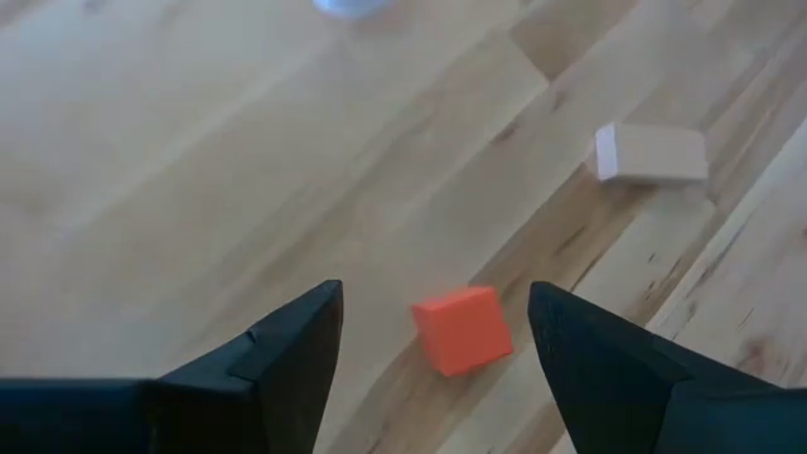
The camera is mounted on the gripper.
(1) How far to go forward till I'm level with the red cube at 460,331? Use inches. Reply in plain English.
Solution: The approach depth from the fingertips to the red cube at 460,331 is about 1.9 inches.
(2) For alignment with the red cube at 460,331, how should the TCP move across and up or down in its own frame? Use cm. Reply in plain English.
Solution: The in-plane displacement from the gripper axis to the red cube at 460,331 amounts to 1.2 centimetres right and 4.1 centimetres down.
